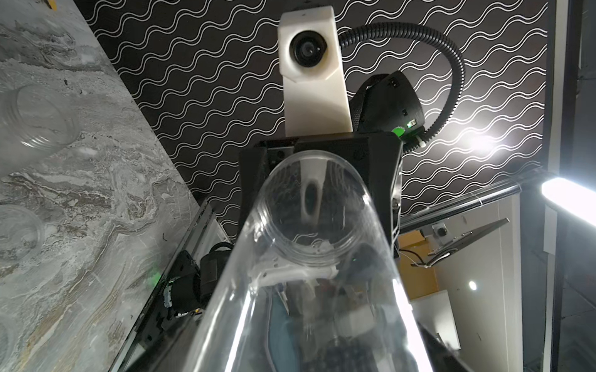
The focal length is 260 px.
The distance from the camera to the surface at <16, 186> is 318 mm.
The real-world distance between the surface at <535, 64> and the surface at <468, 137> is approximately 197 mm.
Seen from the camera, the surface at <504, 42> lies at a depth of 585 mm.
The depth at the surface at <345, 129> is 185 mm.
The distance between the camera and the surface at <406, 216> comes out to 761 mm.
